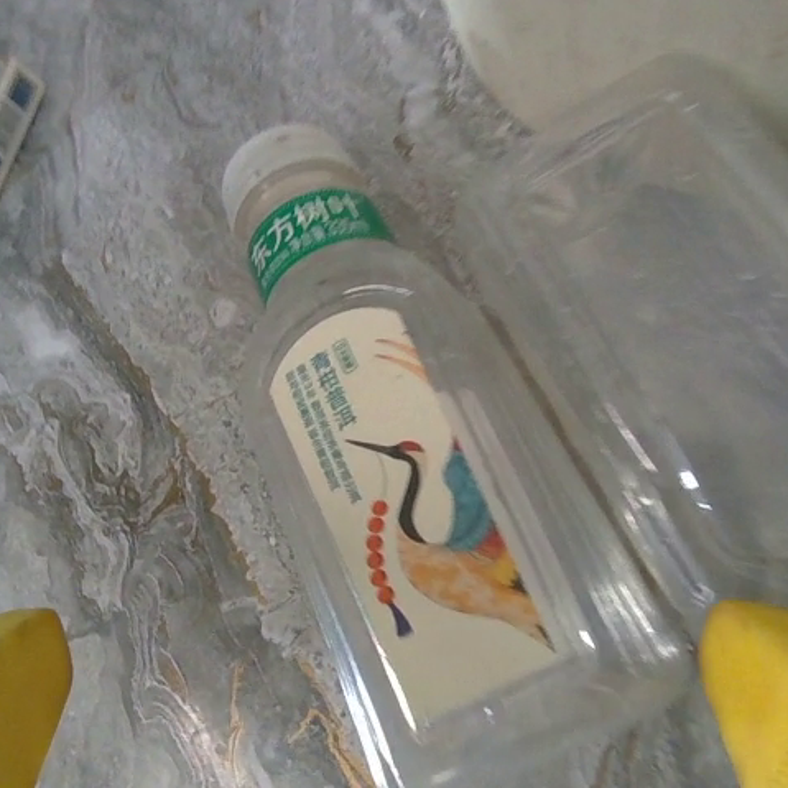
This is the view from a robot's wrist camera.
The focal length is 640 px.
claw tip to the green label near <319, 219> distance (inches) = 4.0
